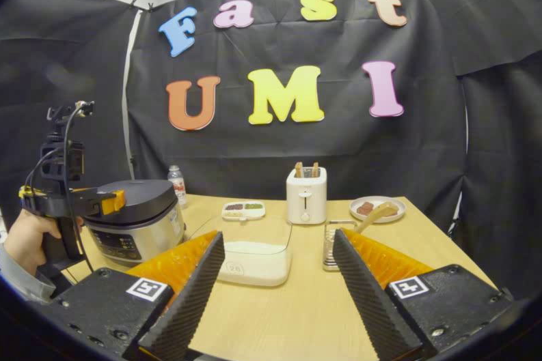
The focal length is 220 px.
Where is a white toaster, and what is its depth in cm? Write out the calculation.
Location: (306, 189)
Endpoints: (286, 195), (326, 195)
Apparent span = 326 - 286 = 40 px
True span: about 12.4 cm
Depth = focal length * true span / apparent span = 220 * 12.4 / 40 = 68.2 cm
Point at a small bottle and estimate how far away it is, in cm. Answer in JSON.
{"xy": [175, 177], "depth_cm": 79.9}
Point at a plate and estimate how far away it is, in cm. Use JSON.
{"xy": [376, 199], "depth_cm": 78.5}
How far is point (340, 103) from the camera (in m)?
0.963
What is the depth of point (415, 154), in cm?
88.7
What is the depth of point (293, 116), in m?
1.023
